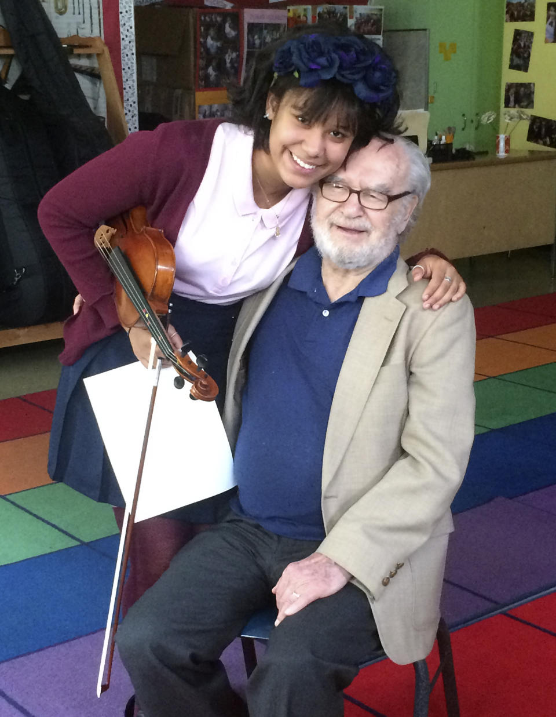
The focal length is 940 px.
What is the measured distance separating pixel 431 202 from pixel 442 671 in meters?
4.48

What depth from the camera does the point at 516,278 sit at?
6715 mm

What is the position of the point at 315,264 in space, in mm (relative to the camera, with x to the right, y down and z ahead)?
(76, -188, 1882)

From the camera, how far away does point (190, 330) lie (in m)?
1.94

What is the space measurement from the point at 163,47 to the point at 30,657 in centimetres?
497

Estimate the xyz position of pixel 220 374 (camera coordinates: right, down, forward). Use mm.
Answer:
(-121, 34, 1969)

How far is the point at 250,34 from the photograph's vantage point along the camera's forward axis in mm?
6242

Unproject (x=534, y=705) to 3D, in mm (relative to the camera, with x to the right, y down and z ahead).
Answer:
(577, 779, 2107)

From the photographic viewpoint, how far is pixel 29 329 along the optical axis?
467 centimetres

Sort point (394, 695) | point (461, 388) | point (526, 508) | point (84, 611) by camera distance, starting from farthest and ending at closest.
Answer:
1. point (526, 508)
2. point (84, 611)
3. point (394, 695)
4. point (461, 388)

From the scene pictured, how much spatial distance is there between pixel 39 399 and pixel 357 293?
2.79m

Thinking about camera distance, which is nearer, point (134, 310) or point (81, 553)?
point (134, 310)

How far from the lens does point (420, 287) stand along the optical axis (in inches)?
69.3

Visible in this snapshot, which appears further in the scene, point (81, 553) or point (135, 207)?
point (81, 553)

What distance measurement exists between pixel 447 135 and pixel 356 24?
1.27 metres

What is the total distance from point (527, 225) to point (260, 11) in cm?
236

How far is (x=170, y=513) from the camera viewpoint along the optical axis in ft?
6.43

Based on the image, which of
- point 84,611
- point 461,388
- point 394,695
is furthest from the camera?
point 84,611

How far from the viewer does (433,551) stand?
5.63 feet

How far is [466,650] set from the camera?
2.33 metres

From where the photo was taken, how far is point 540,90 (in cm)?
727

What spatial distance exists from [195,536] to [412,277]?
67cm
